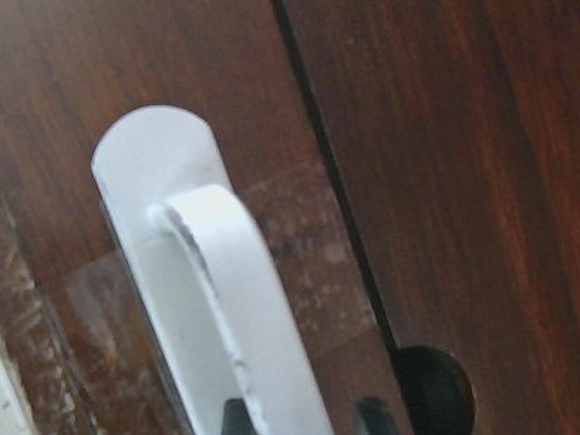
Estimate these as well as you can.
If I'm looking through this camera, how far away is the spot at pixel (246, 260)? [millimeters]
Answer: Close to 135 mm.
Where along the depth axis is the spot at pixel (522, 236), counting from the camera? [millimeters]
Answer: Roughly 200 mm.
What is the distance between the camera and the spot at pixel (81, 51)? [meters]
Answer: Roughly 0.155 m from the viewpoint.
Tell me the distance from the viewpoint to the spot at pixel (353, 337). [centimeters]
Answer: The depth is 17.7 cm.
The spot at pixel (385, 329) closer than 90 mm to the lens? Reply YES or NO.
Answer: NO
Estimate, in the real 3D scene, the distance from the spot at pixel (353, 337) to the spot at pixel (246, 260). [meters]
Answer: Straight line: 0.054 m.
